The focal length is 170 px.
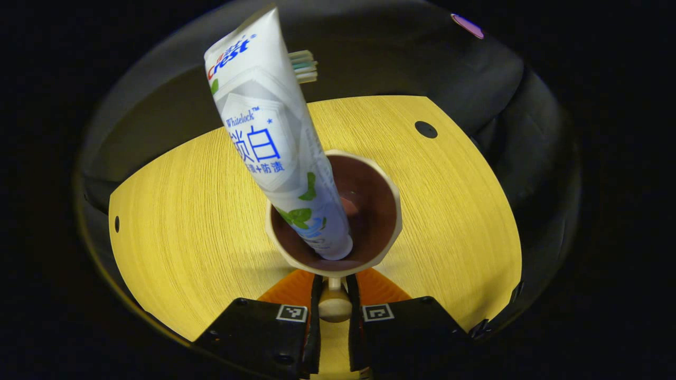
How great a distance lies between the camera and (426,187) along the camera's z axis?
0.242 meters

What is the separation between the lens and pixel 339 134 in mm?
272

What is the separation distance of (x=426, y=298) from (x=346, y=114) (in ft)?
1.101

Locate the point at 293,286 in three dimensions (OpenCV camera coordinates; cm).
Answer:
(-2.8, 6.8, 9.2)

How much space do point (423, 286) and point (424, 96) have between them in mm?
500

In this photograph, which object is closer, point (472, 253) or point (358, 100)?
point (472, 253)

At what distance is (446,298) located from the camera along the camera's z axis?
0.552 feet

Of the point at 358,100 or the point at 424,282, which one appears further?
the point at 358,100

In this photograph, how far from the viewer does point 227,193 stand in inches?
8.42

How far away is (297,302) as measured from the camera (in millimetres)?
75

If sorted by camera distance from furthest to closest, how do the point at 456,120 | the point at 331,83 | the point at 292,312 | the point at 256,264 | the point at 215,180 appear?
the point at 456,120, the point at 331,83, the point at 215,180, the point at 256,264, the point at 292,312

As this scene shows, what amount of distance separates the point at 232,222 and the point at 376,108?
36.4 centimetres

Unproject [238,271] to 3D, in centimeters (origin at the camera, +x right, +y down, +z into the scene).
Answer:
(-12.6, 11.4, 17.1)

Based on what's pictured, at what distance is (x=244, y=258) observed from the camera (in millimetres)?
180

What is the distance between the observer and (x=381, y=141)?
27.3 centimetres

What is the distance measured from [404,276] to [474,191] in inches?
9.10

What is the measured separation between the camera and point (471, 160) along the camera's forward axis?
284 mm
